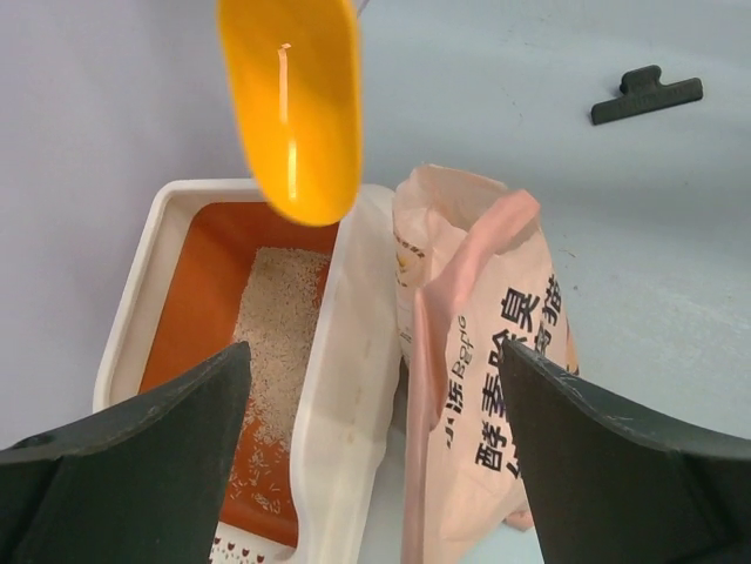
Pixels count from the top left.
> Which is closer, the pink-beige litter bag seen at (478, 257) or the yellow scoop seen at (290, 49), to the gripper fingertips?
The pink-beige litter bag
> How close are the fingertips to the litter box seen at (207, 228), distance-wise (cm)?
43.4cm
